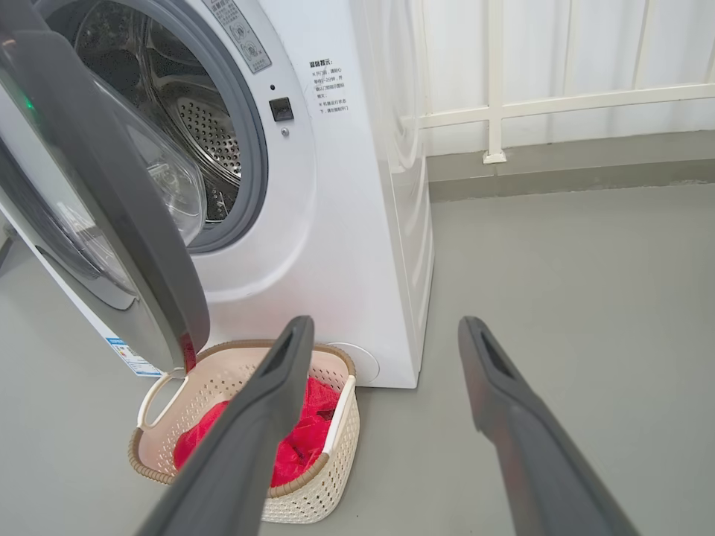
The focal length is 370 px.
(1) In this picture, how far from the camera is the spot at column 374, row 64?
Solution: 391 mm
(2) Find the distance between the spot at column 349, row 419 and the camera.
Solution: 481 mm
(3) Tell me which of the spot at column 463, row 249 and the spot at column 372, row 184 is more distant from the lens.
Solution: the spot at column 463, row 249
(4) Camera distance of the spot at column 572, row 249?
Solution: 896 mm
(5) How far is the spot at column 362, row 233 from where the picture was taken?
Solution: 454 mm
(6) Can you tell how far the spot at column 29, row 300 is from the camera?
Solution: 1322 mm
